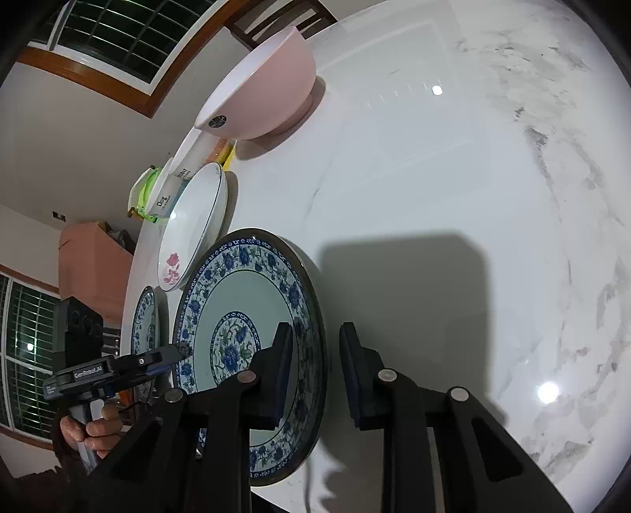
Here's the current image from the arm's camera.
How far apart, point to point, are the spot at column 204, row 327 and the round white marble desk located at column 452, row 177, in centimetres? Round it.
They're about 23 centimeters apart.

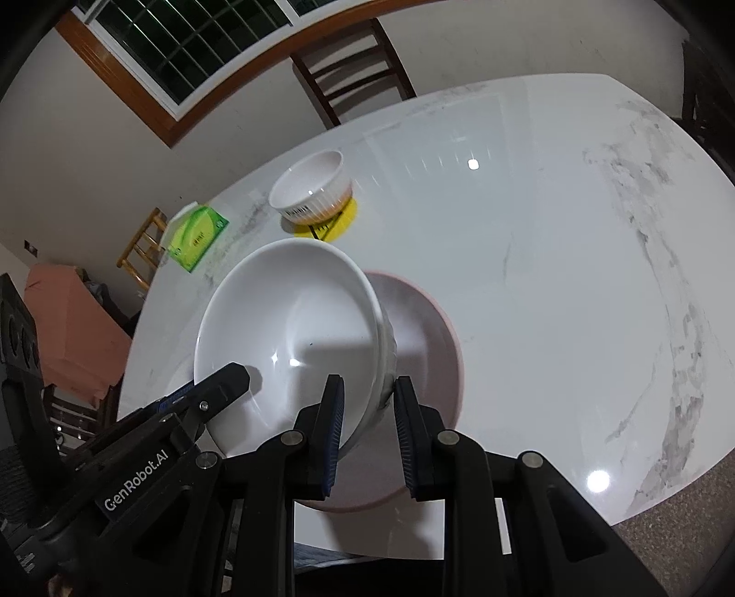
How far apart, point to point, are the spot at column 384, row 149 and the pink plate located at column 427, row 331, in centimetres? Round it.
They're about 37 centimeters apart.

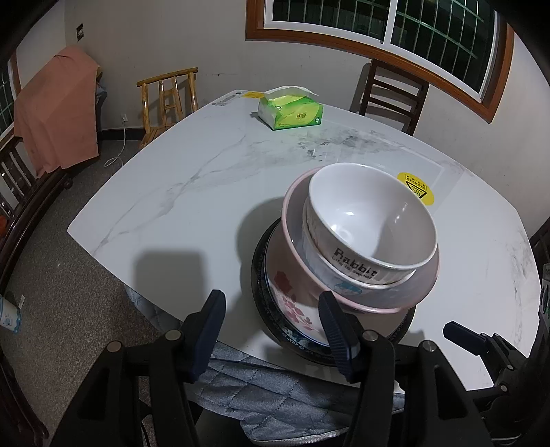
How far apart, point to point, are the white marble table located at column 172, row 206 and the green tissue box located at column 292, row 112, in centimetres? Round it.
They're about 33 centimeters apart.

